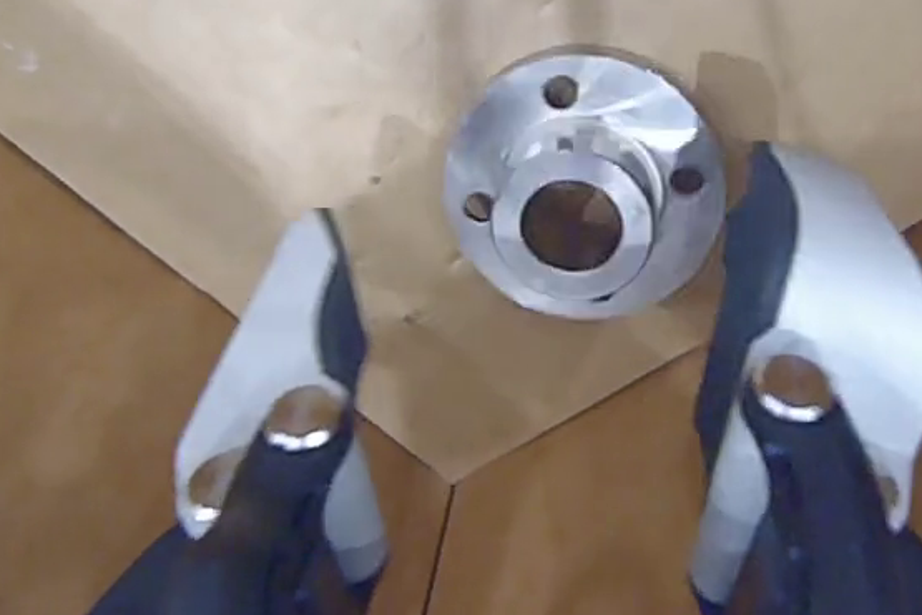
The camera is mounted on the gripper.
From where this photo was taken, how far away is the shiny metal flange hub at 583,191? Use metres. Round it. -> It's roughly 0.15 m from the lens.
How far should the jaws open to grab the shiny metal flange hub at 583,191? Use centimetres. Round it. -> I'd say 5 cm.
